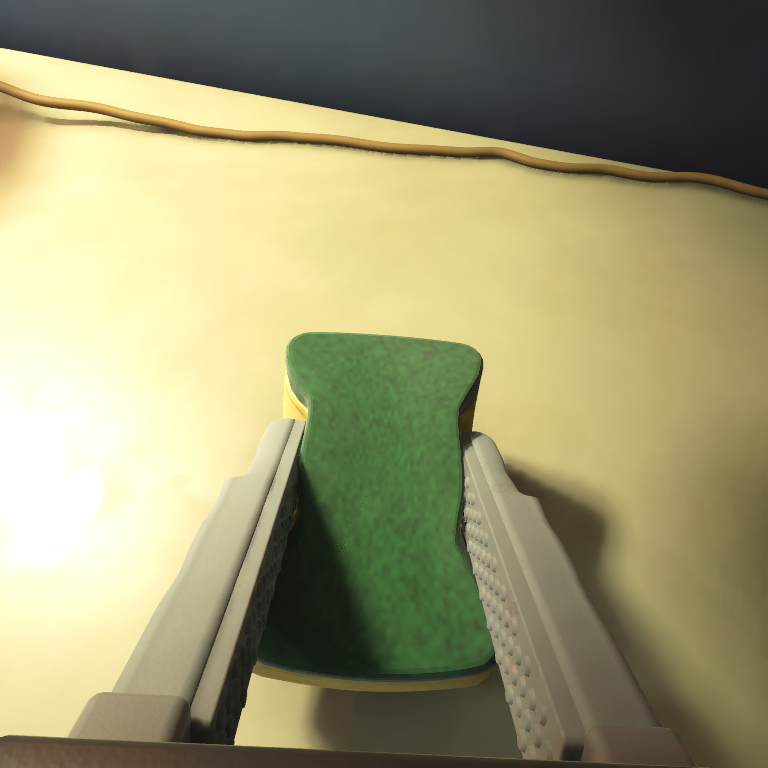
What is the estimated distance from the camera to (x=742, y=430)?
22.9cm

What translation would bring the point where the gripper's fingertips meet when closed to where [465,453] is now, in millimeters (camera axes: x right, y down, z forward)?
(23, -1, -17)

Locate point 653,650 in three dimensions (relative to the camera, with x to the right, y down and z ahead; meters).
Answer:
(0.084, 0.083, 0.173)

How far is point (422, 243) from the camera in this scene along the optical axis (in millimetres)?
290

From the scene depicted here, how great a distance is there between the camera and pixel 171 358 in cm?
23.0

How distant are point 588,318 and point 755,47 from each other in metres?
0.209

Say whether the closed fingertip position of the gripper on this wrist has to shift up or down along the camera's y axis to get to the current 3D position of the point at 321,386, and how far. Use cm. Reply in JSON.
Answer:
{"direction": "up", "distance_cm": 1.9}

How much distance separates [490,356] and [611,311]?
0.235 ft

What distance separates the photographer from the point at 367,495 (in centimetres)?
14.3

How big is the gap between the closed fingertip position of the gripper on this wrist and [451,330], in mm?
102

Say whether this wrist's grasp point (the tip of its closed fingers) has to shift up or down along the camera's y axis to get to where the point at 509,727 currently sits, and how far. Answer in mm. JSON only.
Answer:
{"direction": "down", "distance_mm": 77}

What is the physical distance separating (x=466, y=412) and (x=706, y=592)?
105mm

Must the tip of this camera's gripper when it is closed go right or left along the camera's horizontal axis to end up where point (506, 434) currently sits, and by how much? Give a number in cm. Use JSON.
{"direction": "right", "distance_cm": 5.0}

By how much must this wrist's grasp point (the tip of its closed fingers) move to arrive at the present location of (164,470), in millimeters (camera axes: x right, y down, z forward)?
(-78, 11, 31)

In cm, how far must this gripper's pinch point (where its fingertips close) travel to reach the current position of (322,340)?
3.8

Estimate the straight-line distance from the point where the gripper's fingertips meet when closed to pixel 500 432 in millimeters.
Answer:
71

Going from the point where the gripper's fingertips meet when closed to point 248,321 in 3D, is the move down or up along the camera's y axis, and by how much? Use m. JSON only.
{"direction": "up", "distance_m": 0.048}

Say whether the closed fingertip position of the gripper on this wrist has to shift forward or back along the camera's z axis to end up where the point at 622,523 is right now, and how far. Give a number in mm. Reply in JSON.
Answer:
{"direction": "forward", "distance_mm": 32}

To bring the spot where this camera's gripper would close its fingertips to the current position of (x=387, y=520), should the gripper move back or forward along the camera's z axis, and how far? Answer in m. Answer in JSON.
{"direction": "back", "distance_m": 0.028}

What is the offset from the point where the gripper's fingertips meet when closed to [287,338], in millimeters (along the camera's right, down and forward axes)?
(-41, -40, 75)
